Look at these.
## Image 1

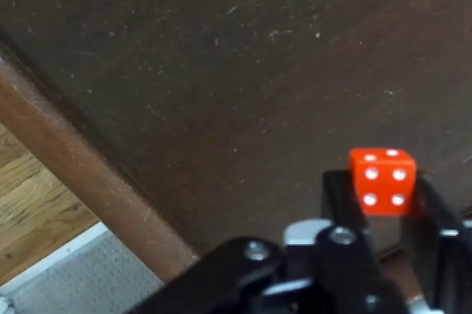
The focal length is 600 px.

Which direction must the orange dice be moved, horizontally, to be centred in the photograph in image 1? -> Left
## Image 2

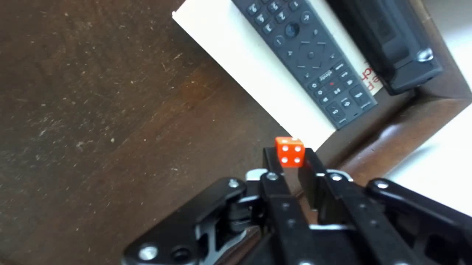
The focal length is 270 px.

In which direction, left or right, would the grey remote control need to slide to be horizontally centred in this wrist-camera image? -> Left
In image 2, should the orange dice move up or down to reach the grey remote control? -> Up
